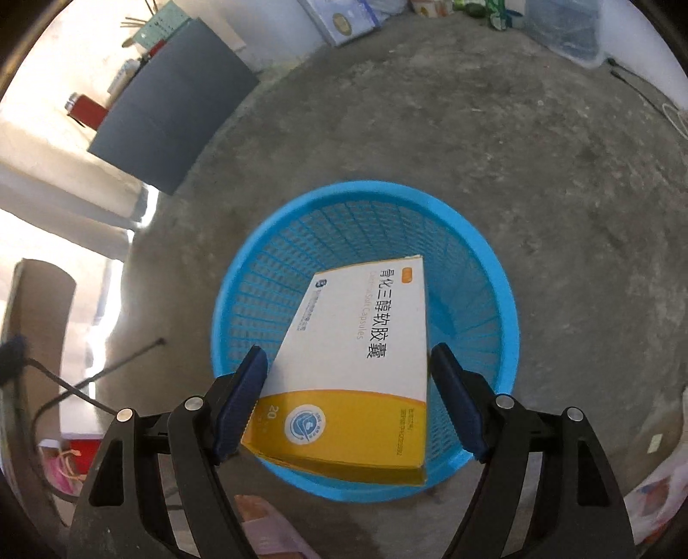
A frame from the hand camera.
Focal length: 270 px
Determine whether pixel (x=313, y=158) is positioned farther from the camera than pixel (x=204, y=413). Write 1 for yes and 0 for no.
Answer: 1
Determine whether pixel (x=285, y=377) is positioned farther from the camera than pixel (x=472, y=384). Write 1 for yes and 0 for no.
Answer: 1
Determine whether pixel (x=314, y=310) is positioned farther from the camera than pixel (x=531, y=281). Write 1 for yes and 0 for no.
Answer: 0
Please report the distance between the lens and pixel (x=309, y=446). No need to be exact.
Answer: Approx. 75 mm
